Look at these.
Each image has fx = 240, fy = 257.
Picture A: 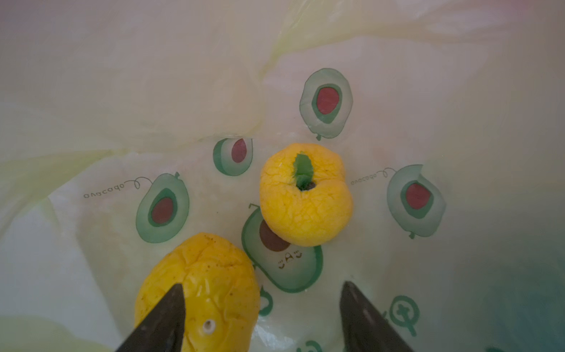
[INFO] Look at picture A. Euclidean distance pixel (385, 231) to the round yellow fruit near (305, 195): 88 millimeters
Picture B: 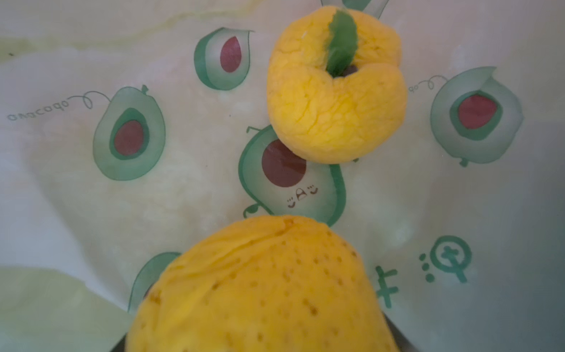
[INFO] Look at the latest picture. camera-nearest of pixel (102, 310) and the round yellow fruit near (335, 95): the round yellow fruit near (335, 95)
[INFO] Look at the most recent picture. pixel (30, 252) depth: 134 millimeters
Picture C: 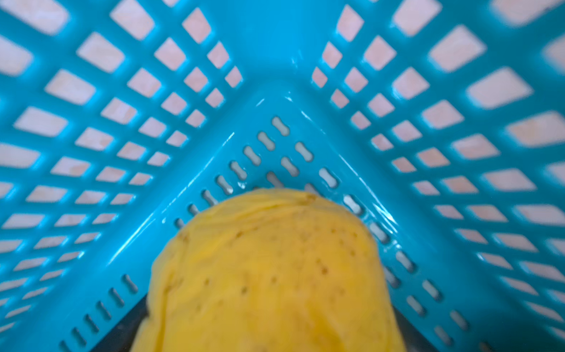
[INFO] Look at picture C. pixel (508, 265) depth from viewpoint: 95 millimeters
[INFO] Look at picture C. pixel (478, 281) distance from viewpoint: 109 millimeters
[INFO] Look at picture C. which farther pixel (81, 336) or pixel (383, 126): pixel (81, 336)
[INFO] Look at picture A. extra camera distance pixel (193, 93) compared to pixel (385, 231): 35 millimeters
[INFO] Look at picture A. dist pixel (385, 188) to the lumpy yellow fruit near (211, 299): 159 millimeters
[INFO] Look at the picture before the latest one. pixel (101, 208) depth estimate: 138 millimeters
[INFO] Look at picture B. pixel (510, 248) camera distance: 150 millimeters
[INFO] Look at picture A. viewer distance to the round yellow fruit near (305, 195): 151 millimeters
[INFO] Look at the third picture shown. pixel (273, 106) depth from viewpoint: 106 millimeters
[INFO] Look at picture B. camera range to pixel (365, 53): 111 millimeters
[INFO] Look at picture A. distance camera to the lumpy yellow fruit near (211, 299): 119 millimeters
